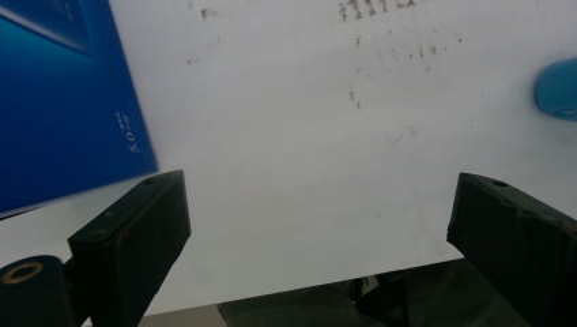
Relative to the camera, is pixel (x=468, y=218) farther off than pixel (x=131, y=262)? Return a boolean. true
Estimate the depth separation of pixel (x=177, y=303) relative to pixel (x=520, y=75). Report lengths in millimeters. It's 41 mm deeper.
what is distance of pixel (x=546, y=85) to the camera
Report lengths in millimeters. 232 mm, roughly.
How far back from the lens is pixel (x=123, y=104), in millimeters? It's 236 mm away.
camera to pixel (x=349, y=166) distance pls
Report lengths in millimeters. 261 mm or so.
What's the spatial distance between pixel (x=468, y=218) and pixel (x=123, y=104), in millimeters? About 247 mm apart.
